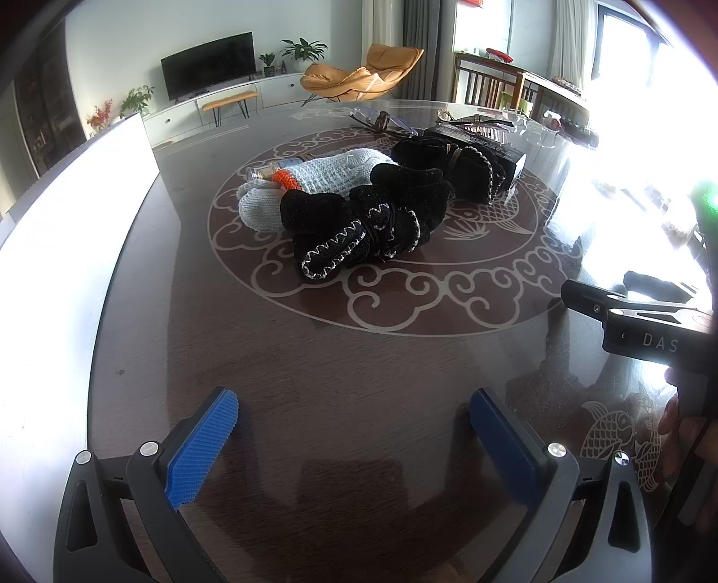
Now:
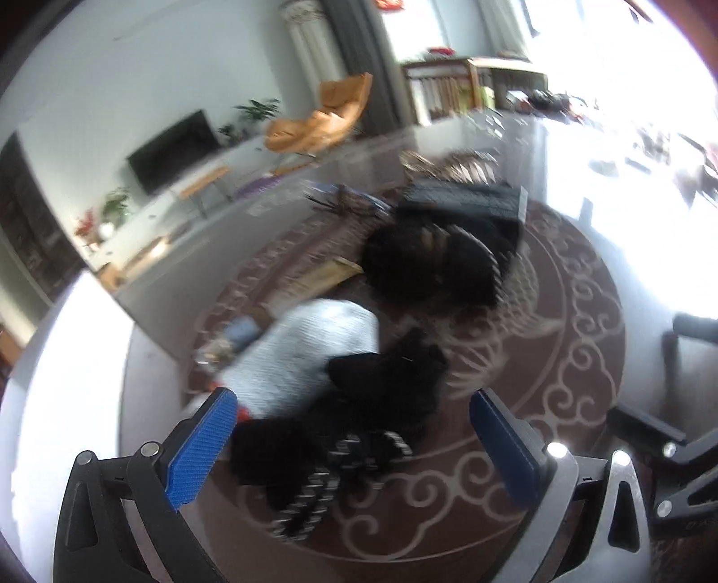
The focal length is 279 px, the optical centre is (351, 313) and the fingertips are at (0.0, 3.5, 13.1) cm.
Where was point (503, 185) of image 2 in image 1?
[510, 147]
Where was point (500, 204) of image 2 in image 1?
[504, 153]
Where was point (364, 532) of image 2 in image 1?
[368, 304]
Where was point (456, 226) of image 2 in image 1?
[471, 147]
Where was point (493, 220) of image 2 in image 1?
[497, 156]
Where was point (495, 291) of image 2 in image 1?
[487, 195]
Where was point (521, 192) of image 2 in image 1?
[523, 155]
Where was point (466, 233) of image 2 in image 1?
[477, 151]
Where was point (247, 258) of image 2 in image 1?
[287, 140]
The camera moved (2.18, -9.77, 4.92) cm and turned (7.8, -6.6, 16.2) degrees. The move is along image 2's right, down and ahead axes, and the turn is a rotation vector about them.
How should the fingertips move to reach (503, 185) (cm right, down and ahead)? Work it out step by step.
In image 1: (510, 147)
Lens distortion: too large to triangulate
Depth by eye ≈ 19.9 cm
Right of the camera ≈ 13.3 cm
Down from the camera ≈ -11.2 cm
Offset = (right, down, depth) - fingertips = (13.3, -11.2, 19.9) - (0.0, 3.5, 13.1) = (13.3, -14.7, 6.8) cm
Is that point where the fingertips would close? no
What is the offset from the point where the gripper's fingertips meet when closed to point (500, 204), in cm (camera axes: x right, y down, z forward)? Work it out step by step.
In image 1: (504, 153)
Lens distortion: too large to triangulate
Depth by eye ≈ 17.7 cm
Right of the camera ≈ 11.3 cm
Down from the camera ≈ -8.3 cm
Offset = (right, down, depth) - fingertips = (11.3, -8.3, 17.7) - (0.0, 3.5, 13.1) = (11.3, -11.8, 4.6) cm
Is that point where the fingertips would close? no
